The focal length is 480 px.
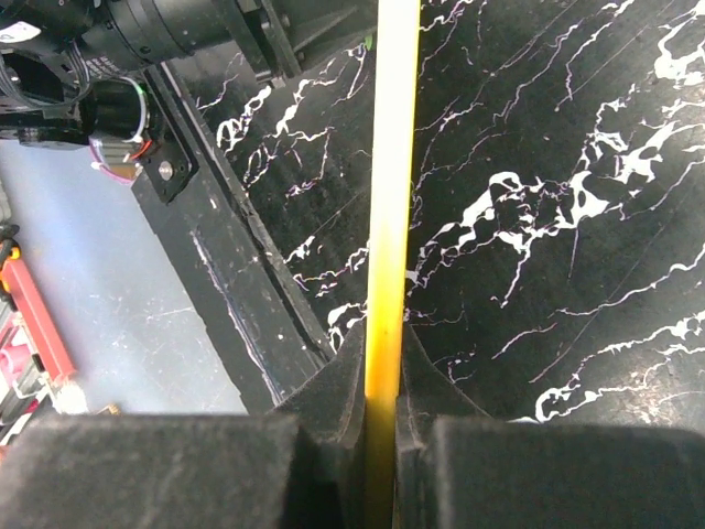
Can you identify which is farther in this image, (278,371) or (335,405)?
(278,371)

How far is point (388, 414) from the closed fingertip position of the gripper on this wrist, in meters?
0.06

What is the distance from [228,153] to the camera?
46.0cm

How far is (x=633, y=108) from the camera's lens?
25.6 cm

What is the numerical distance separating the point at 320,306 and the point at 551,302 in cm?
20.0

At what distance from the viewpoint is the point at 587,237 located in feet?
0.93

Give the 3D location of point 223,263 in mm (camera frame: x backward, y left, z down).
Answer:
(-493, 130, 0)

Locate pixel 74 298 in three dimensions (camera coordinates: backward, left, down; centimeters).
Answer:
(-70.6, 39.5, 4.8)

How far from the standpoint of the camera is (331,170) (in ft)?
1.28

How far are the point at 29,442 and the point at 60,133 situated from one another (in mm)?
476

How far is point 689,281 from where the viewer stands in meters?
0.25

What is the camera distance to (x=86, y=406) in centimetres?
74.9

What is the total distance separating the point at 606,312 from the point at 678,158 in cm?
9.7

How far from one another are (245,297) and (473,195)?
10.24 inches

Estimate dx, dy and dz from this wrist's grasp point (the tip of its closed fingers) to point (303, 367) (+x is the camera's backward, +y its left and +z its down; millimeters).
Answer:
(-304, 48, 78)

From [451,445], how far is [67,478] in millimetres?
26

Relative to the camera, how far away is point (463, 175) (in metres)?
0.32

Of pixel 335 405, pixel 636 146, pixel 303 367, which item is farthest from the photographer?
pixel 303 367

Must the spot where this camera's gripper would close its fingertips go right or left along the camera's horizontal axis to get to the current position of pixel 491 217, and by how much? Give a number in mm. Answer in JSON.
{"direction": "right", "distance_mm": 91}

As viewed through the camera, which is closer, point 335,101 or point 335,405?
point 335,405

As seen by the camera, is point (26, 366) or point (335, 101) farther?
point (26, 366)

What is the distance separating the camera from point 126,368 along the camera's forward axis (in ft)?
2.14

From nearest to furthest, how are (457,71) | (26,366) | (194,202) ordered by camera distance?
(457,71) < (194,202) < (26,366)

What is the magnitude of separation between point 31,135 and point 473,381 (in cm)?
41.0

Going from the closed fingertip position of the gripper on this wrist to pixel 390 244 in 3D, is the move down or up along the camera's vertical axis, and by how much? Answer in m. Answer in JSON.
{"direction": "up", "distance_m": 0.023}

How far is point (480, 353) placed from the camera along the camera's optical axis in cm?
33.9

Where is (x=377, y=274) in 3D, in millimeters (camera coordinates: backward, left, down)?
(-85, -5, 2)
